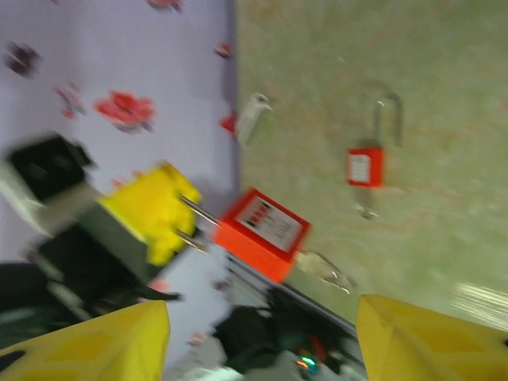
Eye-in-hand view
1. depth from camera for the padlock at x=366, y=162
roughly 35.6 centimeters
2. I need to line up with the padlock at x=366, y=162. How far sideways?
12.5 centimeters to the right
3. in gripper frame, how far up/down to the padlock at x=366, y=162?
4.7 centimeters down
